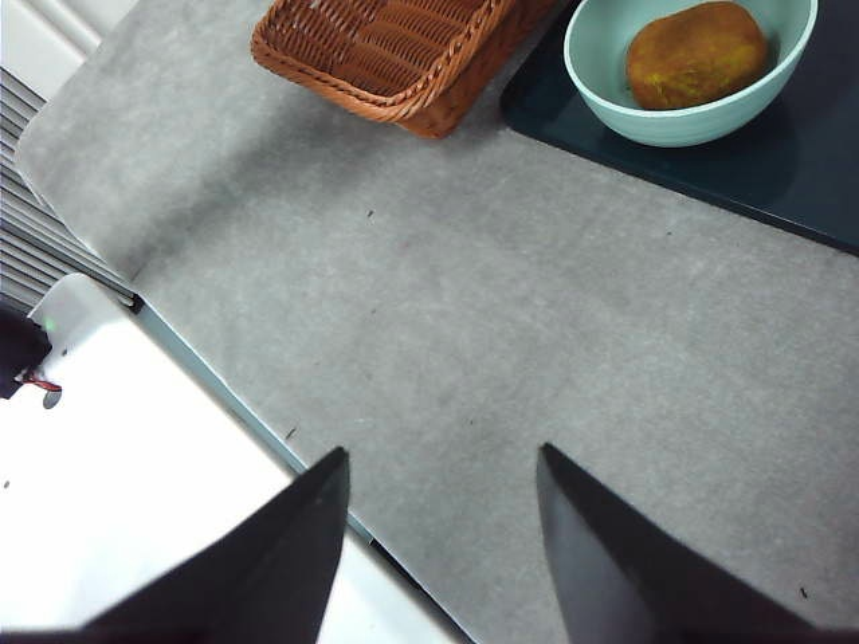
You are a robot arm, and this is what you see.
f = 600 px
[request] Relative to the gripper, how far over to the left or right is the teal bowl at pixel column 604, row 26?
[reply] Right by 0.094 m
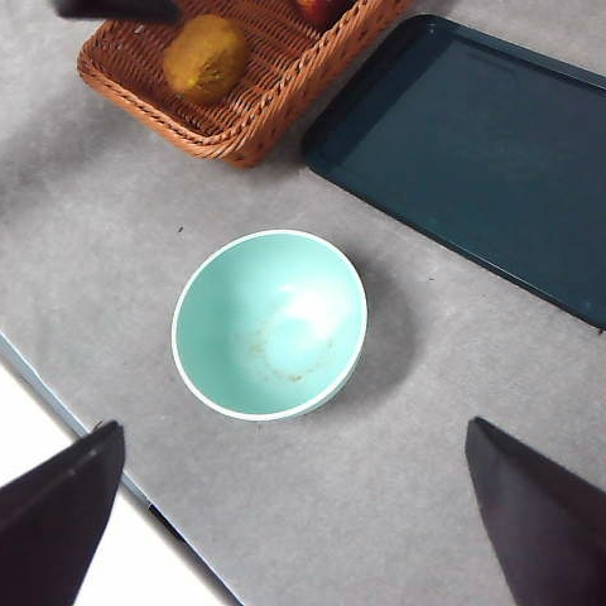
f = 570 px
[request] Relative to the gripper, how far over to the left or right is the wicker basket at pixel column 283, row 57?
[reply] Left by 0.010 m
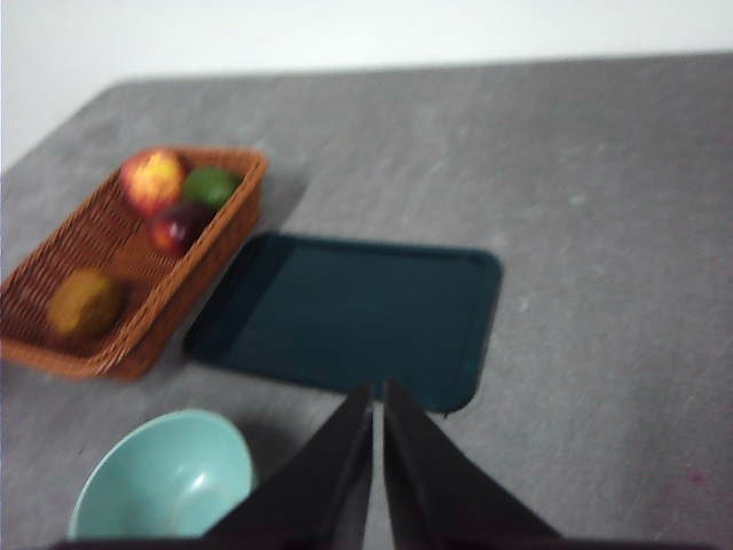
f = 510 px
[request] Relative to the gripper, how far over to the left or right is the teal bowl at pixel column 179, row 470?
[reply] Left by 0.144 m
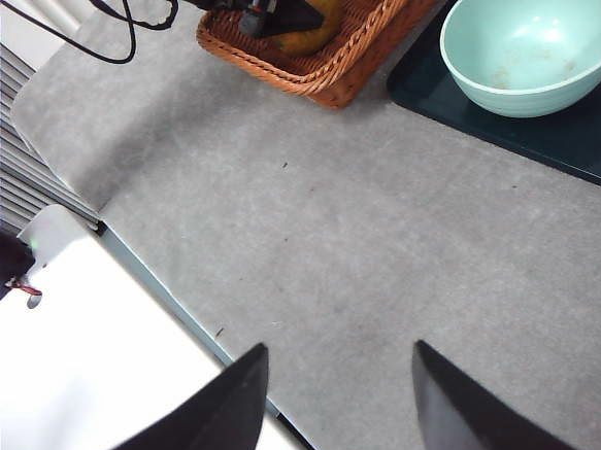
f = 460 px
[request] Relative to the gripper, how far over to the left or right is the bowl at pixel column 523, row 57?
[reply] Right by 0.146 m
